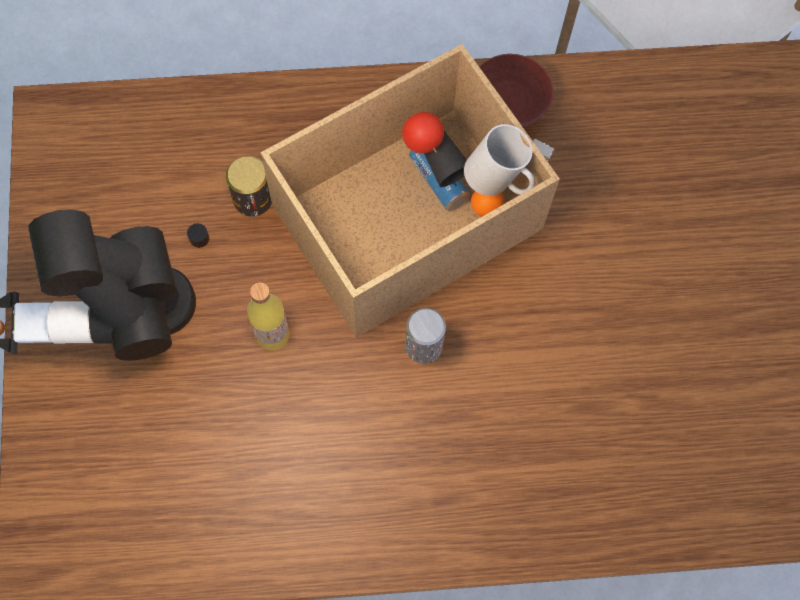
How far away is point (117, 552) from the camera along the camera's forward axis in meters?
1.95

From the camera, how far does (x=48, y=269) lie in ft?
5.68

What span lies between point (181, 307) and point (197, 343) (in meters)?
0.07

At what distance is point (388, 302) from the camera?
2.00 meters

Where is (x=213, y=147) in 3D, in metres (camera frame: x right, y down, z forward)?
(-0.350, -0.286, 2.195)

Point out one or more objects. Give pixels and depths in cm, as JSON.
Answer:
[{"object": "cup", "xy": [446, 162], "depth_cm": 205.7}, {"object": "bottle", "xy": [267, 318], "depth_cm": 192.1}]

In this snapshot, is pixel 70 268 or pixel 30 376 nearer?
pixel 70 268

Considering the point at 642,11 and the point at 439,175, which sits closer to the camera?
the point at 439,175

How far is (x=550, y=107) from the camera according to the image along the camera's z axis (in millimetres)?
2232

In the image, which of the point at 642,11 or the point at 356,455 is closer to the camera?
the point at 356,455

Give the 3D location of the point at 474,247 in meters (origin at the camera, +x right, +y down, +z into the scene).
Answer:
(0.128, -0.090, 2.007)

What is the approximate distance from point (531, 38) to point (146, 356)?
5.914ft

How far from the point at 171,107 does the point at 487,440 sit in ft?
2.85

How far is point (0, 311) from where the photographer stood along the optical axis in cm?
304.6

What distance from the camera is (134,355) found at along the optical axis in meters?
1.93

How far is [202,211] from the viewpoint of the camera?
84.76 inches

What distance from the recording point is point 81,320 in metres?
1.90

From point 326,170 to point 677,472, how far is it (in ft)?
2.69
